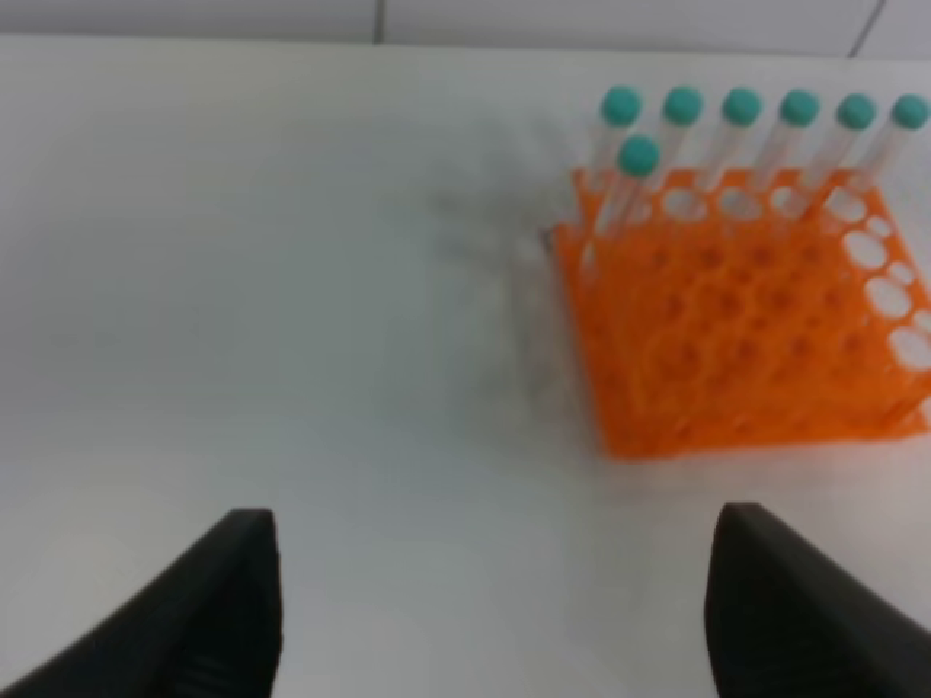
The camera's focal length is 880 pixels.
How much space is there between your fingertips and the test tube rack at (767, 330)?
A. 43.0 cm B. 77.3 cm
A

